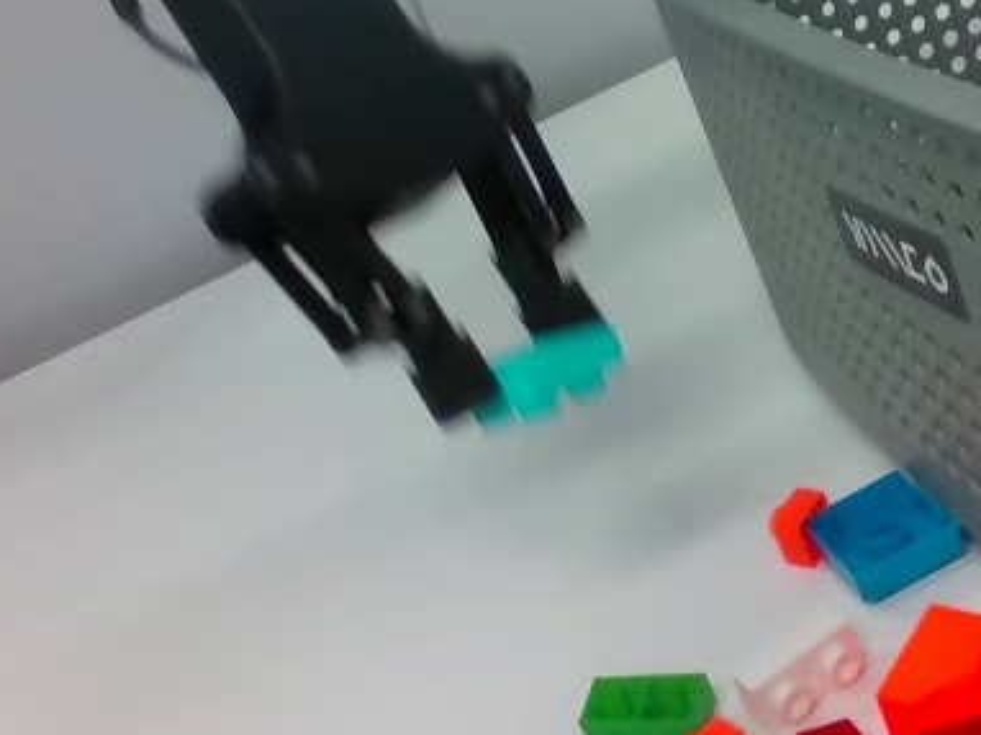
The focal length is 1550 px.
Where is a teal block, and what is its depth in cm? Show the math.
Pixel: (555, 373)
Edge pixels: (476, 409), (616, 339)
Size in the image = √((616 - 476)² + (409 - 339)²) = 157 px
Physical size ≈ 4.3 cm
Depth = focal length × physical size / size in the image = 1550 × 4.3 / 157 = 42.5 cm
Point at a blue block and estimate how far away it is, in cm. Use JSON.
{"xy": [889, 530], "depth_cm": 41.9}
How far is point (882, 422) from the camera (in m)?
0.447
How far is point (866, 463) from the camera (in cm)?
47.4
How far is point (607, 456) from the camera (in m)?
0.529
